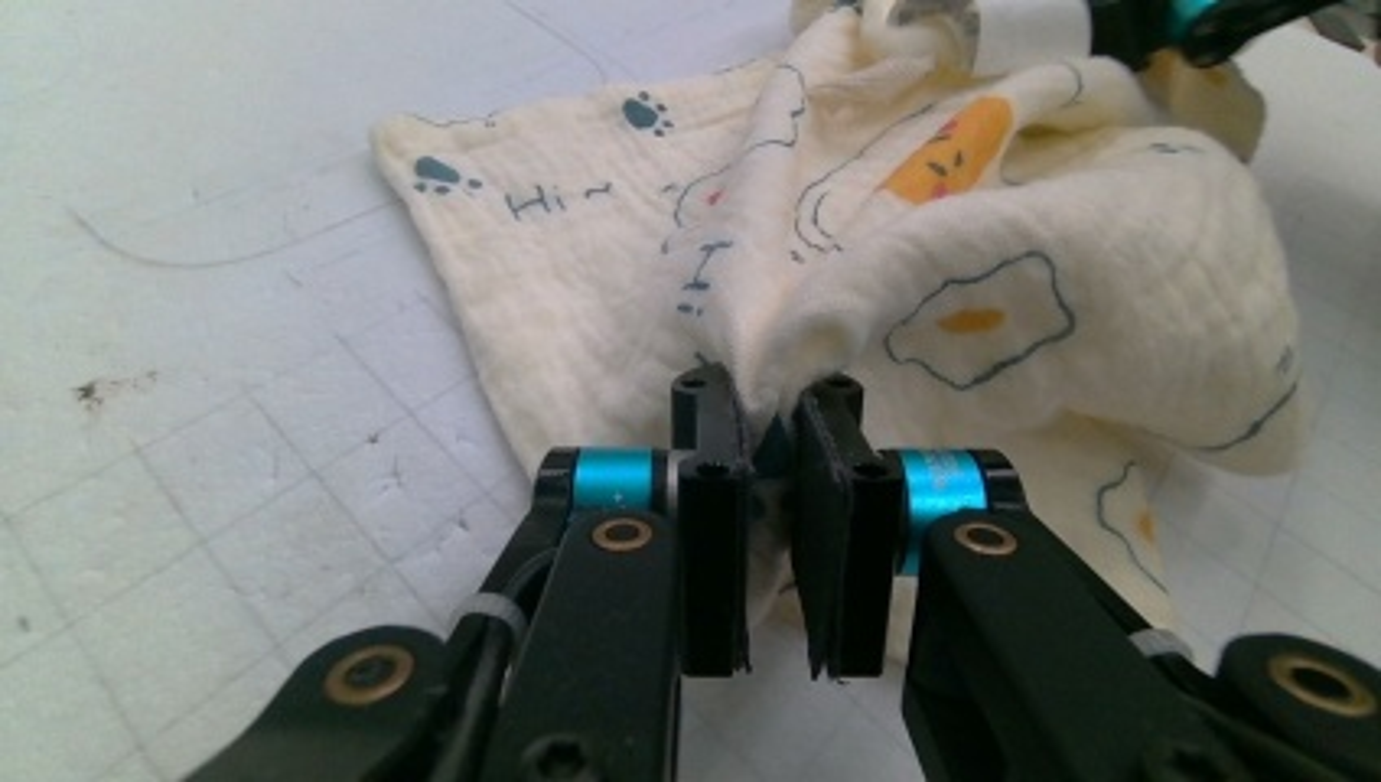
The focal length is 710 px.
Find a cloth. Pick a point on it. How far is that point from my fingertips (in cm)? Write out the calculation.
Where the fingertips would meet: at (751, 437), depth ≈ 11.4 cm
Cloth: at (802, 216), depth ≈ 15.0 cm
Ahead = object depth − fingertip depth = 15.0 − 11.4 = 3.6 cm
Right of the fingertips ≈ 1.4 cm
Down from the fingertips ≈ -4.4 cm
Distance = √(ahead² + right² + down²) = √(3.6² + 1.4² + (-4.4)²) = 5.9 cm
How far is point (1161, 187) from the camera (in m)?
0.114
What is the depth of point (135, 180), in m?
0.167
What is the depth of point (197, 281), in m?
0.151
